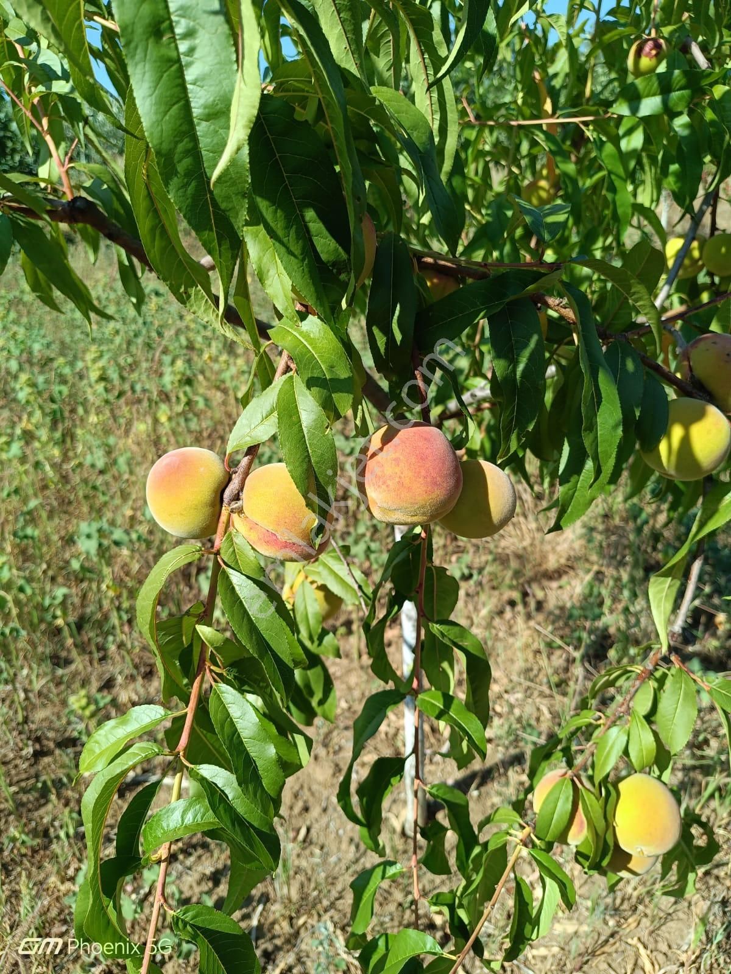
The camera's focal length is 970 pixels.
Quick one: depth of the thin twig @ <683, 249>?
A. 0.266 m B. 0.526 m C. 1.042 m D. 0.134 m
C. 1.042 m
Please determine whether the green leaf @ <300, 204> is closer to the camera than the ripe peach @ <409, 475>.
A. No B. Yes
B. Yes
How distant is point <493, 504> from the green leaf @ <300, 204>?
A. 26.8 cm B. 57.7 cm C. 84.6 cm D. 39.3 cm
A. 26.8 cm
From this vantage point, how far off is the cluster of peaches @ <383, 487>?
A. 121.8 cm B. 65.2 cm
B. 65.2 cm
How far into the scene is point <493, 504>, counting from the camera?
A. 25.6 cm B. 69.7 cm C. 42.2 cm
B. 69.7 cm
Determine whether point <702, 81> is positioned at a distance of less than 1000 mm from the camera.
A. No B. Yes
B. Yes
